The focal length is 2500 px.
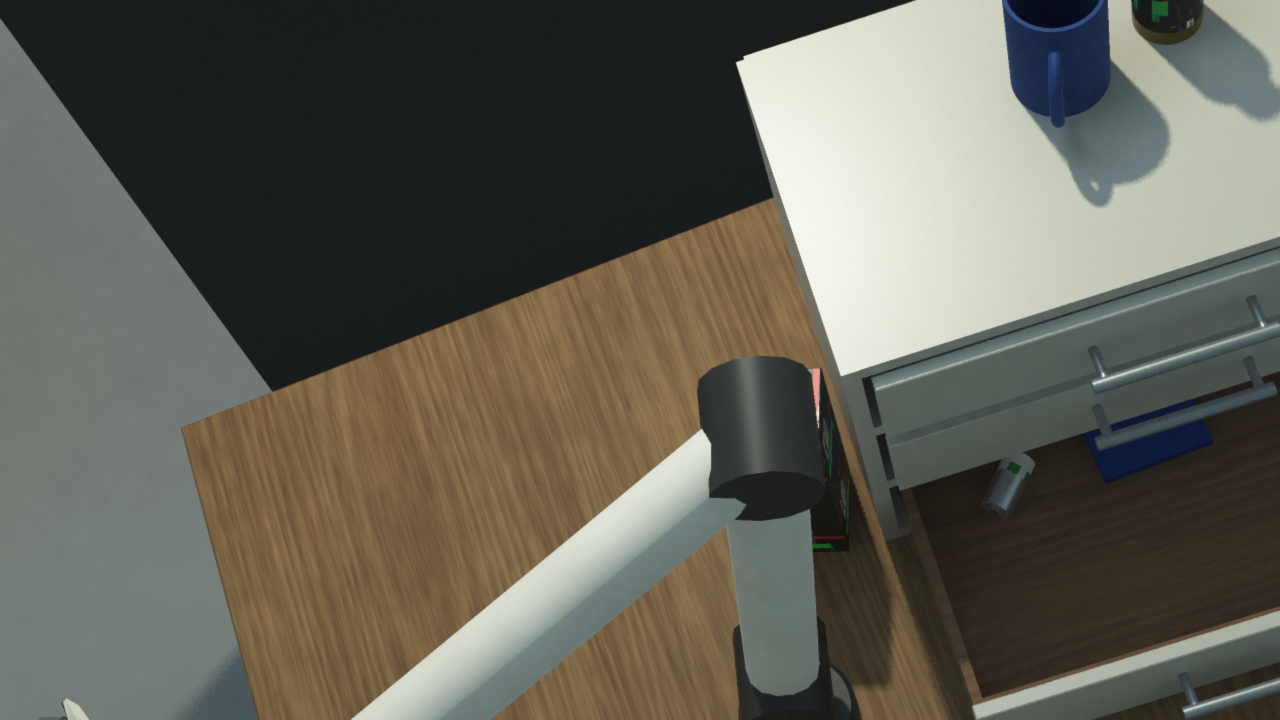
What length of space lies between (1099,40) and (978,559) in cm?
45.4

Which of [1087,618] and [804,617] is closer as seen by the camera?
[804,617]

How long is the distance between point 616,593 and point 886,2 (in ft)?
3.99

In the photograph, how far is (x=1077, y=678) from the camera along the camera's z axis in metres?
1.86

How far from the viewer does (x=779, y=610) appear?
169.6cm

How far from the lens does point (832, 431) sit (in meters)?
1.96

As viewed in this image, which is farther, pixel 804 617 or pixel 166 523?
pixel 166 523

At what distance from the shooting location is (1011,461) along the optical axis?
2005mm

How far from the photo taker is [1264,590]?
1.94m

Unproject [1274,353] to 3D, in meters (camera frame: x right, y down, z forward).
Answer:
(0.480, -0.005, 1.890)

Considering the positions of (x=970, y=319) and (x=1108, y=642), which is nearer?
(x=970, y=319)

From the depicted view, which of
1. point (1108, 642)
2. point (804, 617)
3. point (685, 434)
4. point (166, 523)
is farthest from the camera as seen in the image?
point (166, 523)

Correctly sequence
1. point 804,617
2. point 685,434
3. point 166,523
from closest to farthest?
point 804,617 → point 685,434 → point 166,523

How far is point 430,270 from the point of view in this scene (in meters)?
2.73

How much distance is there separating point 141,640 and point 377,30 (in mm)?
1108

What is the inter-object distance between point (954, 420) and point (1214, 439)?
10.61 inches

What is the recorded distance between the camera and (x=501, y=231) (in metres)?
2.71

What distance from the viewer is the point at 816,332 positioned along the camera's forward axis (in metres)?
2.10

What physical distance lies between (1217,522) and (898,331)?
1.208 ft

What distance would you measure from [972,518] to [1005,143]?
0.34m

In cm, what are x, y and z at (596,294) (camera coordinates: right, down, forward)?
(-3.8, -5.8, 219.6)

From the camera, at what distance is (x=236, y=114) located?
239.6cm

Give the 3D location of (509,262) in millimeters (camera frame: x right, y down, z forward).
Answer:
(-145, -108, 2768)
